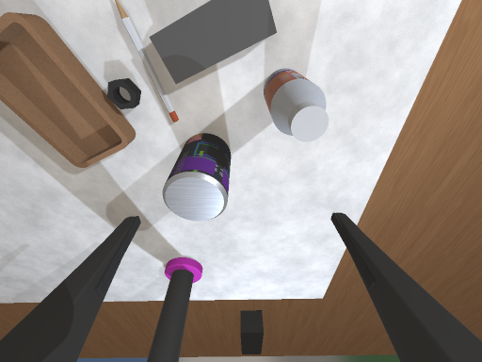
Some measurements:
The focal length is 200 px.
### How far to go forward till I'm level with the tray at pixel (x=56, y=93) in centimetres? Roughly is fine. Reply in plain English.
It's 21 centimetres.

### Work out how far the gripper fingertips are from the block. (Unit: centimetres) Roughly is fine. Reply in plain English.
Approximately 20 centimetres.

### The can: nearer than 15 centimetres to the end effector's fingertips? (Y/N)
Y

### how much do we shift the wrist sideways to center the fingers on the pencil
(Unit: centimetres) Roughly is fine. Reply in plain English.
Something like 10 centimetres to the left.

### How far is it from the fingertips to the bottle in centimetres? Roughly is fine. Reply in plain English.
Distance is 12 centimetres.

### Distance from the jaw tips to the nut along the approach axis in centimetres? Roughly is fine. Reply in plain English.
Estimated 21 centimetres.

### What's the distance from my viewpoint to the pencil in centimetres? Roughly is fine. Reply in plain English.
Looks like 23 centimetres.

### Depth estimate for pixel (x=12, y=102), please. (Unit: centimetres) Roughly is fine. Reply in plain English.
Estimated at 25 centimetres.

